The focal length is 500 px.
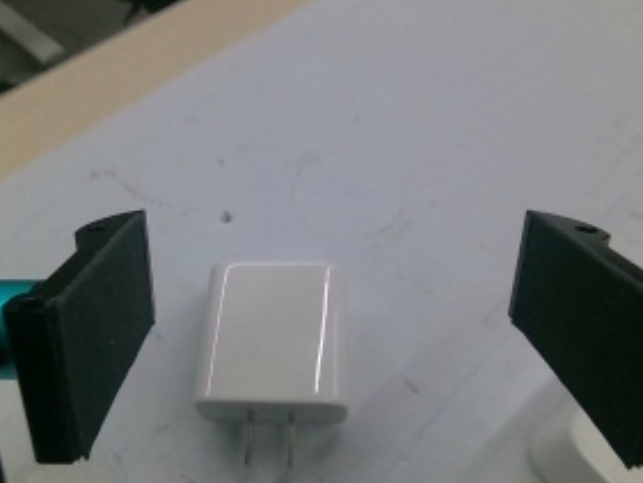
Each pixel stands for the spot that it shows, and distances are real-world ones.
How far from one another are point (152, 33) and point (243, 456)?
0.259 meters

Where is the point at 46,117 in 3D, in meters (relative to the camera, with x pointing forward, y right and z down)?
(0.255, -0.148, -0.067)

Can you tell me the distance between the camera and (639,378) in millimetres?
77

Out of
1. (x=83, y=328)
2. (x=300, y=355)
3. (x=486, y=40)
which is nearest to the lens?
(x=83, y=328)

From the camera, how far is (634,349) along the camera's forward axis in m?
0.077

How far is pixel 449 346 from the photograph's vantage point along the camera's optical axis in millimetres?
181

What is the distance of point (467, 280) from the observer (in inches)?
7.73

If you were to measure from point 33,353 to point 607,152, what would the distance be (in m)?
0.249

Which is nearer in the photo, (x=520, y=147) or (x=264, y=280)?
(x=264, y=280)

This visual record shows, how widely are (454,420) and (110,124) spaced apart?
204 millimetres

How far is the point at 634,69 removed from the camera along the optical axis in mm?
273

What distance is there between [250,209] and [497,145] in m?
0.121

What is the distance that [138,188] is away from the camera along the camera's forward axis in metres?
0.219

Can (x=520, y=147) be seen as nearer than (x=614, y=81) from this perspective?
Yes

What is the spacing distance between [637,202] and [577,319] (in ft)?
0.528

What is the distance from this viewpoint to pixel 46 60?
1351 mm

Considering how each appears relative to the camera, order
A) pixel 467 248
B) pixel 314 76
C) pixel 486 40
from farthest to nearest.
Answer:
pixel 486 40
pixel 314 76
pixel 467 248

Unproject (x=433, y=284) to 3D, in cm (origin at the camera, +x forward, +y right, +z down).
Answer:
(19.5, 4.3, 1.7)

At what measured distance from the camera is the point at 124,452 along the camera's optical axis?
0.512ft

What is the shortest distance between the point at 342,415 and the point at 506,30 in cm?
24.7

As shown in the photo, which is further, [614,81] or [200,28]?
[200,28]

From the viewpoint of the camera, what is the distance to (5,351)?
7.2cm

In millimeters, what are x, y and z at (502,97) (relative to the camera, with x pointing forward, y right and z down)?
(258, 92, -74)
